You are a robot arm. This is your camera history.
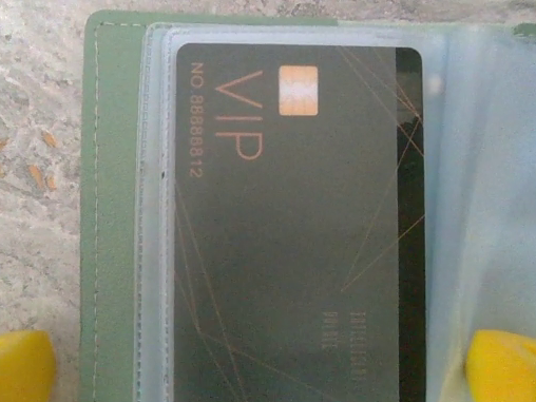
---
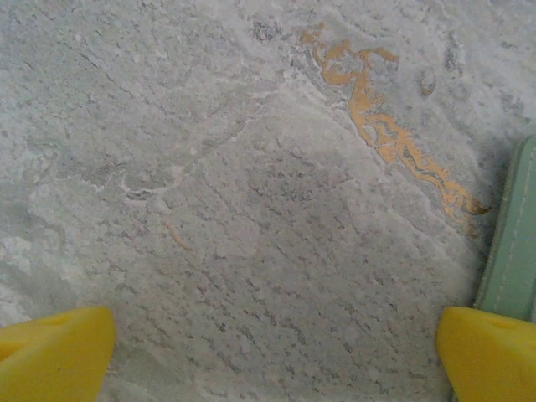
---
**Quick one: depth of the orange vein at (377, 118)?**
About 92 millimeters

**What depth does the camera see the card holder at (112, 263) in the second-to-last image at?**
About 97 millimeters

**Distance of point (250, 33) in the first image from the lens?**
About 97 millimeters

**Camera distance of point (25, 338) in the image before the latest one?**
About 83 millimeters

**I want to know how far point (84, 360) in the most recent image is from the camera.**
About 80 millimeters

